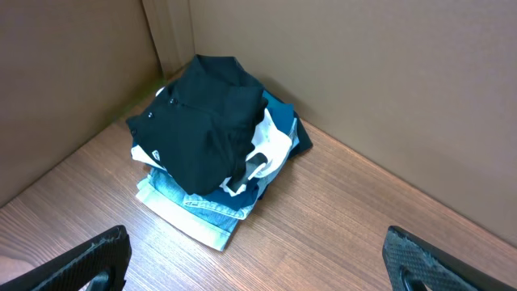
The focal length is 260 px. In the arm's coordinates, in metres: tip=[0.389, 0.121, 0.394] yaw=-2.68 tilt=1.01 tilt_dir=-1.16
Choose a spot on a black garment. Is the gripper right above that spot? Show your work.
Black garment: at (192, 130)
Going straight down, the gripper lands: below the image
Error right in the image ≈ -0.078 m
Error up in the image ≈ 0.202 m
Image right, in the arm's axes = (cos(yaw), sin(yaw)) = (cos(-2.68), sin(-2.68)) = (-0.895, -0.445)
Image up, in the arm's axes = (-sin(yaw), cos(yaw)) = (0.445, -0.895)
Move = error right × image right + error up × image up = -0.078 × (-0.895, -0.445) + 0.202 × (0.445, -0.895) = (0.160, -0.146) m
Target = tip + move = (0.389, 0.121) + (0.160, -0.146) = (0.549, -0.025) m
Distance to move = √(0.160² + (-0.146)²) = 0.217 m
Lined up (within 0.02 m)? 0.217 ≥ 0.02, so no
